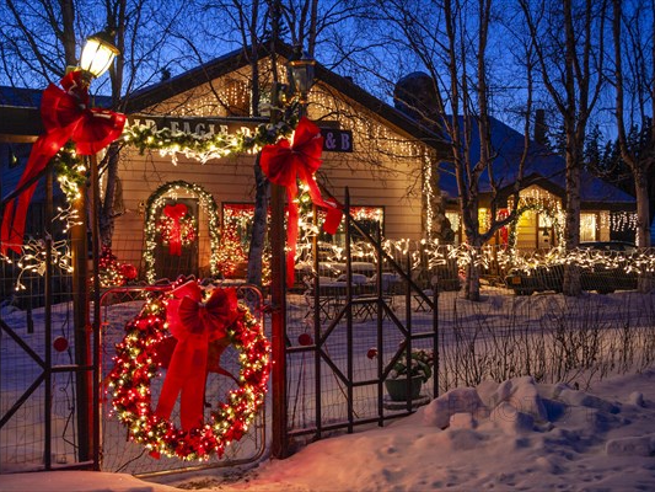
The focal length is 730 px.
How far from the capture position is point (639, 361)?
9.74 meters

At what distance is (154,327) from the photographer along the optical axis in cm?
604

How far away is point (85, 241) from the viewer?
5.84m

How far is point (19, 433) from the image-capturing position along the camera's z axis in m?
6.76

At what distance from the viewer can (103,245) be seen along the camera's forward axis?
16.0m

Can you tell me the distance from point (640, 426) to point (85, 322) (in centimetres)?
475

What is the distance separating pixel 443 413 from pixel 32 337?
8188mm

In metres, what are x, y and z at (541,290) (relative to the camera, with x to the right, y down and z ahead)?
(5.29, 1.11, 18.17)

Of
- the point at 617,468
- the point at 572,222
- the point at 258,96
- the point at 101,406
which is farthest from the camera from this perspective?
the point at 572,222

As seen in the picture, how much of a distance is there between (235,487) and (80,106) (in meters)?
3.27

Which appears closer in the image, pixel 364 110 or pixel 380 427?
pixel 380 427

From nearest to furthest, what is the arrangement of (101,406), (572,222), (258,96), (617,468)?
1. (617,468)
2. (101,406)
3. (258,96)
4. (572,222)

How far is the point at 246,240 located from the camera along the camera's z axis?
1982 cm

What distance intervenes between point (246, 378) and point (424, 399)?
2.26m

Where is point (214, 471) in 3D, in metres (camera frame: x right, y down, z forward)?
(-0.98, 1.95, 6.32)

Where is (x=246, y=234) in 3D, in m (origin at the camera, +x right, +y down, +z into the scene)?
(-2.20, -0.32, 19.89)

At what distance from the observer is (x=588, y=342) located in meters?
10.1

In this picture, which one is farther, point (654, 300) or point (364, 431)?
point (654, 300)

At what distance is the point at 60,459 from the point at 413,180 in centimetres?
1645

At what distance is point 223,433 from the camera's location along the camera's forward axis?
6155 mm

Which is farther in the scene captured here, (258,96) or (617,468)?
(258,96)

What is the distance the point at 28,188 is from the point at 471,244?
14.0m

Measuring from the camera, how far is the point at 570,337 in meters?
9.11
